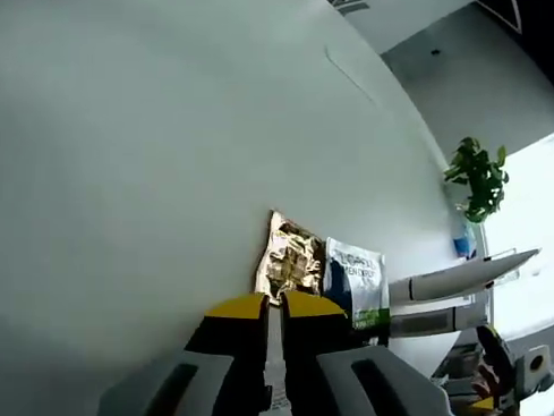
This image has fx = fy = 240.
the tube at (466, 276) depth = 16.9 centimeters
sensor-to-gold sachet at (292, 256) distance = 17.5 centimeters
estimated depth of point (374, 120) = 42.3 centimeters
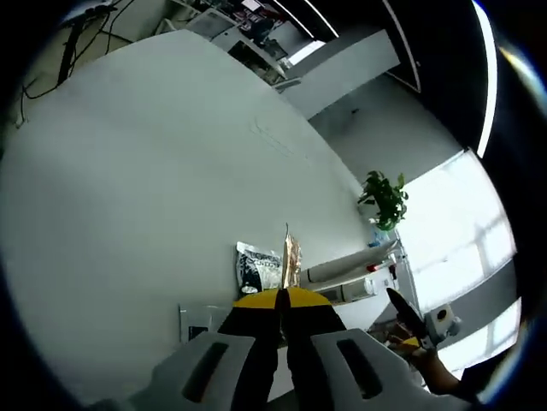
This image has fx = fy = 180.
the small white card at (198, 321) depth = 15.1 centimeters
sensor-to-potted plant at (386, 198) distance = 92.1 centimeters
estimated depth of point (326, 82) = 238.4 centimeters
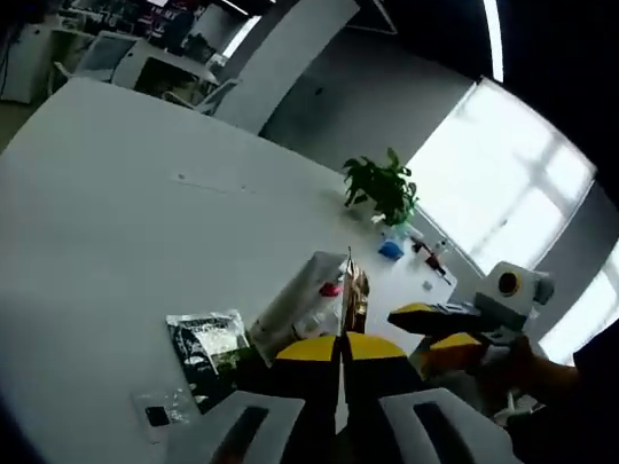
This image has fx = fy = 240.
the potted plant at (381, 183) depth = 104.5 centimeters
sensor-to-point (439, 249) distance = 149.7 centimeters
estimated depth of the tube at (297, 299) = 28.6 centimeters
